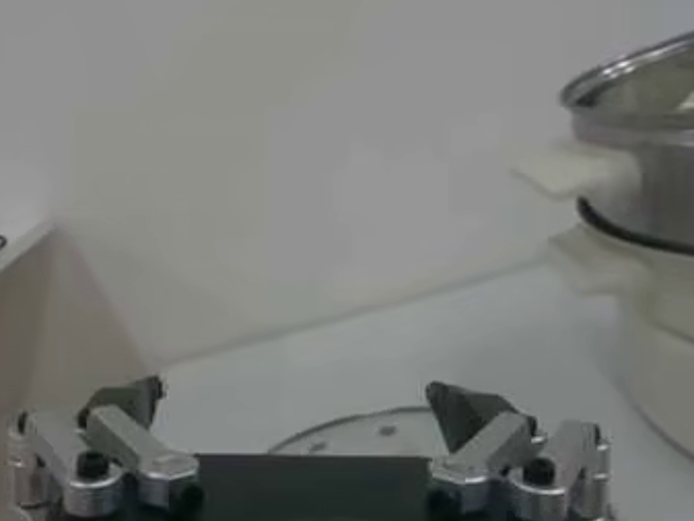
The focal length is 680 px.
1. What's the camera depth reading for the spot at pixel (347, 19)?
Estimated at 65.9 centimeters.
2. what is distance of the spot at pixel (382, 386) to the camera
Estimated at 60.0 centimeters.
3. How far is the spot at pixel (458, 217) from where the picture was taken?
Depth: 72.4 centimeters.
